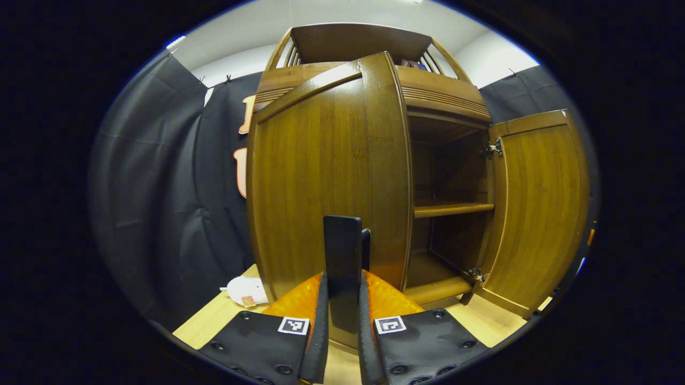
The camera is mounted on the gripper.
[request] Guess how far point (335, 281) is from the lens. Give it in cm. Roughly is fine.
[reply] 11 centimeters
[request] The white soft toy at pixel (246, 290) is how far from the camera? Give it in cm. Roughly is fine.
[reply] 39 centimeters
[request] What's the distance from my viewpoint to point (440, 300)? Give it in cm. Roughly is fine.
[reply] 31 centimeters
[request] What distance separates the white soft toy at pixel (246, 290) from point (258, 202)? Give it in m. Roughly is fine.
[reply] 0.37 meters
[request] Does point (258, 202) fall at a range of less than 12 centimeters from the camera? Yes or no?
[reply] no
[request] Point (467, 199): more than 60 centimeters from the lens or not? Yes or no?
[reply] no
